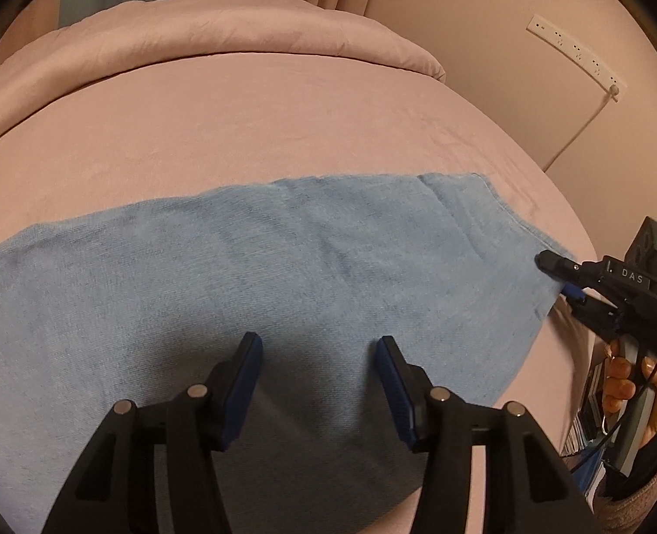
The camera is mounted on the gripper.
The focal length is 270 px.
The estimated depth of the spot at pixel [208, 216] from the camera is 14.4 cm.
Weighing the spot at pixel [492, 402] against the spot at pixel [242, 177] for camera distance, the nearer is the spot at pixel [492, 402].
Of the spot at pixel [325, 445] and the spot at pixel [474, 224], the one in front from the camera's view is the spot at pixel [325, 445].
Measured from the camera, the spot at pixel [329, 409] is 10.9 cm away.
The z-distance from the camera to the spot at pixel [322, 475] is 9.0 cm.
